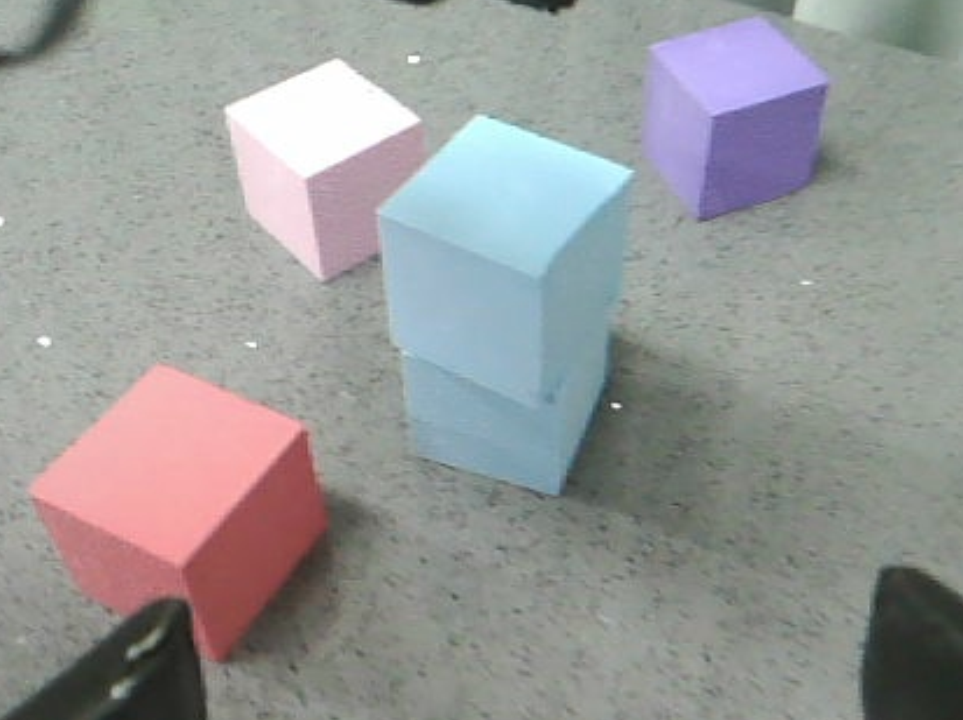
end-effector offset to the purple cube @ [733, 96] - 85 millimetres to the right, 2 millimetres up and 406 millimetres forward
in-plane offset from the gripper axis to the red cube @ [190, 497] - 106 millimetres to the left and 93 millimetres down
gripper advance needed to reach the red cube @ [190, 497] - 215 millimetres
